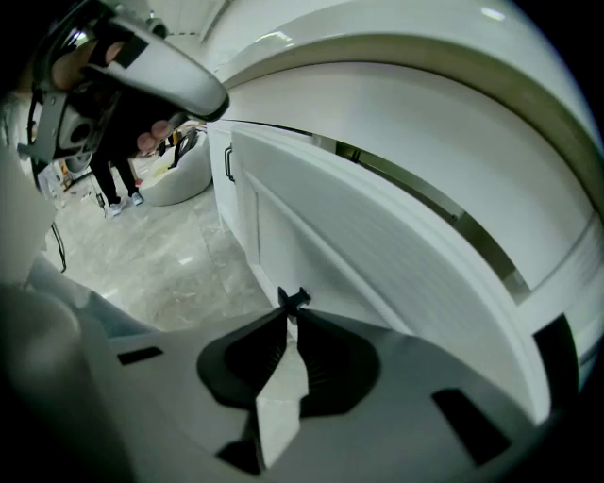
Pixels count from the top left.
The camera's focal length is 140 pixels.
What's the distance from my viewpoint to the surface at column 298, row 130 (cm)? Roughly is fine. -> 18 cm
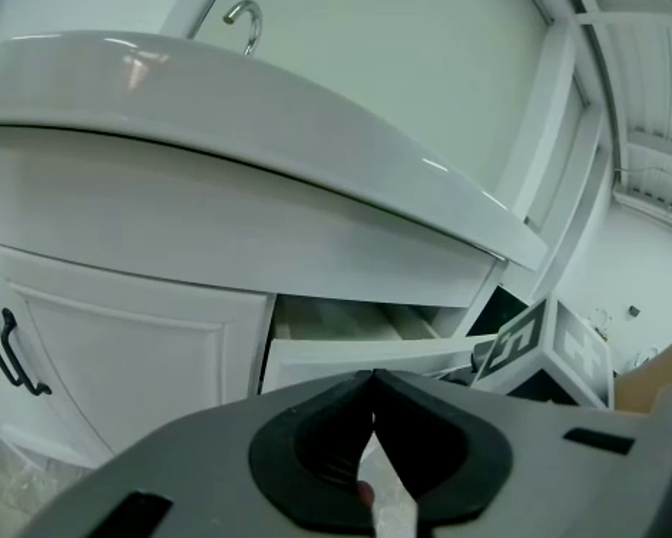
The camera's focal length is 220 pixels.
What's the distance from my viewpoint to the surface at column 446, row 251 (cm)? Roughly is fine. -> 21 cm
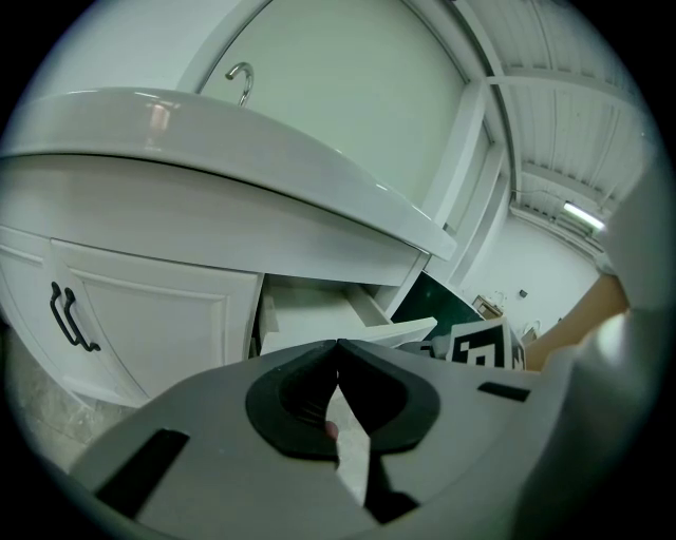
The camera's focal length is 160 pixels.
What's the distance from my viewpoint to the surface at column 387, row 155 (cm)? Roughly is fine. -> 81 cm
